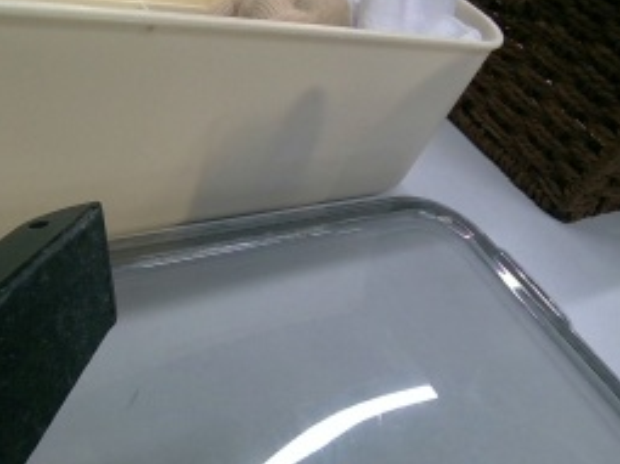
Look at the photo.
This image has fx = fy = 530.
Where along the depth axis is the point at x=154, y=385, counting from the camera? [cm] 13.8 centimeters.
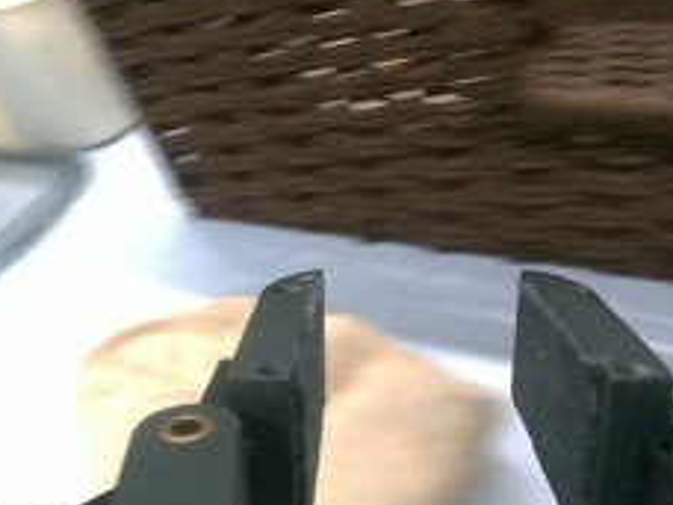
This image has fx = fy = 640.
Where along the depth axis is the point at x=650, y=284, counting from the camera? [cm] 19.0 centimeters.
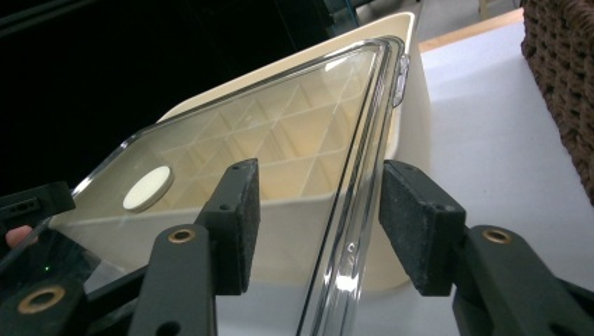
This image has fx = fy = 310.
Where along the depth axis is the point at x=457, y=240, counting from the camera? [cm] 7.0 centimeters.
